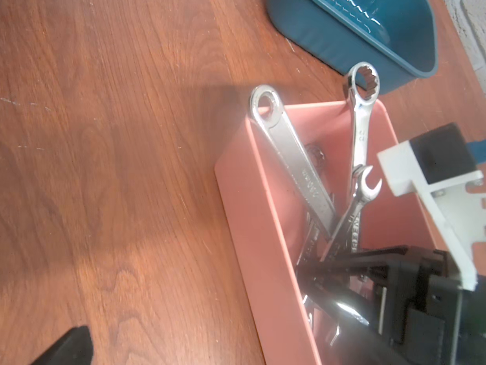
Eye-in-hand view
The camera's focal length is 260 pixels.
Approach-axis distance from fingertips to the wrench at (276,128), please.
Approx. 120 millimetres.
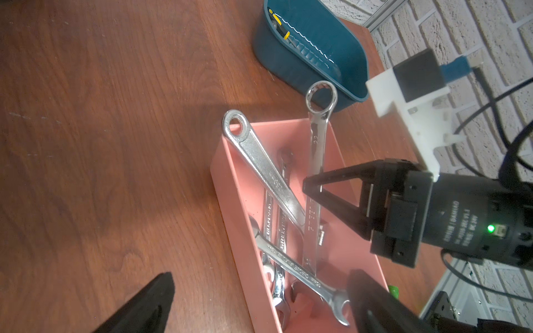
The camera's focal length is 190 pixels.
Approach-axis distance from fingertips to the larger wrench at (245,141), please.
Approx. 107 millimetres.
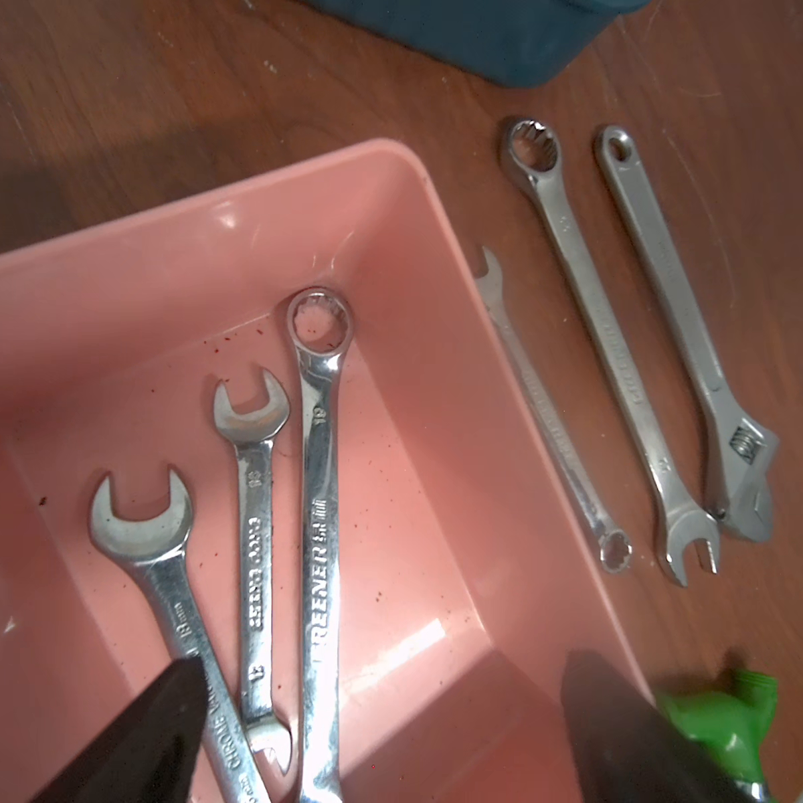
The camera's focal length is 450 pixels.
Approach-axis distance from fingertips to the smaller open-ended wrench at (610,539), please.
Approx. 126 millimetres.
